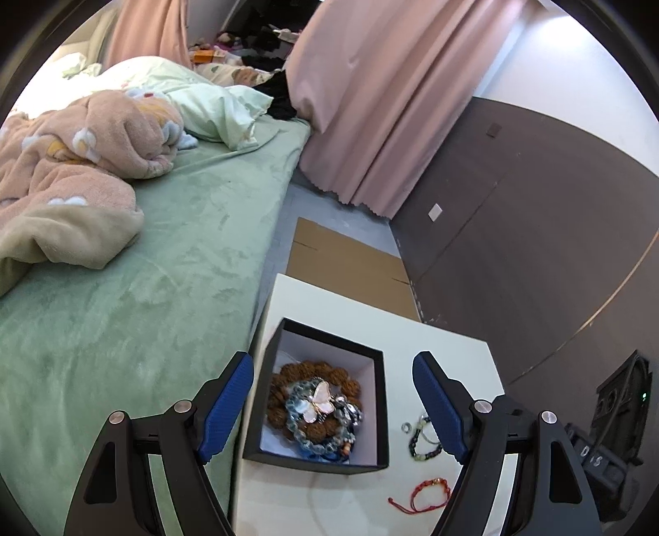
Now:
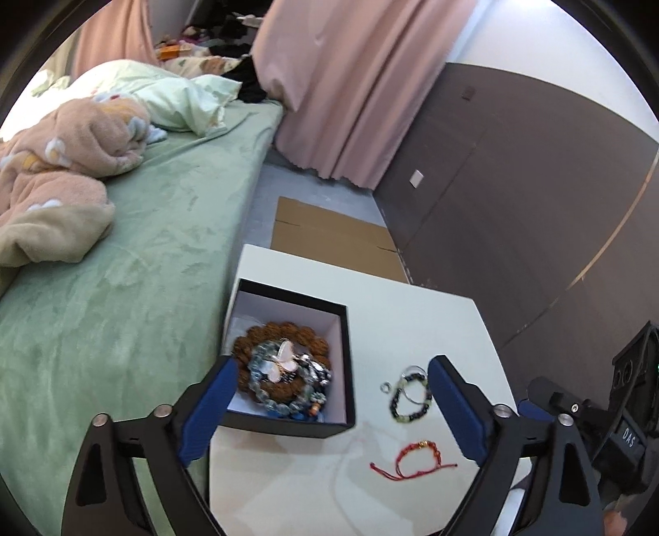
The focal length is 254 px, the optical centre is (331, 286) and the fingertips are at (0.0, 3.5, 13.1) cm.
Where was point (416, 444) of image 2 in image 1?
[429, 481]
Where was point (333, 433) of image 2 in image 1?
[360, 472]
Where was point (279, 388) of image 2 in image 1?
[315, 428]
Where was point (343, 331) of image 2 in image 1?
[377, 376]
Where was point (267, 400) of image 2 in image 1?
[304, 441]
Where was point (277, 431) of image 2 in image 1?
[310, 469]
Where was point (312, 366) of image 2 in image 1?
[347, 408]
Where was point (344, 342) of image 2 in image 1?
[379, 386]
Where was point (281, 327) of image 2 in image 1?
[315, 366]
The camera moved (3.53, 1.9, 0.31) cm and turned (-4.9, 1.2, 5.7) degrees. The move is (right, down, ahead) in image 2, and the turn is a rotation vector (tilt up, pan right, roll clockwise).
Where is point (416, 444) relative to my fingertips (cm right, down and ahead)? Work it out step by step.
In image 1: (429, 481)
Lens distortion: too large to triangulate
Estimated depth ≈ 22.2 cm
Right of the camera ≈ 9.0 cm
Down from the camera ≈ 16.9 cm
From the fingertips = (right, down, depth) − fingertips = (9.0, 16.9, 22.2) − (0.0, 3.5, 13.1) = (9.0, 13.4, 9.1) cm
Between the fingers? no
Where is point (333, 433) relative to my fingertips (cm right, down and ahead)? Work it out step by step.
In image 1: (360, 472)
Lens distortion: too large to triangulate
Estimated depth ≈ 17.7 cm
Right of the camera ≈ 0.2 cm
Down from the camera ≈ 11.7 cm
From the fingertips = (right, down, depth) − fingertips = (0.2, 11.7, 17.7) − (0.0, 3.5, 13.1) = (0.2, 8.2, 4.6) cm
Between the fingers? no
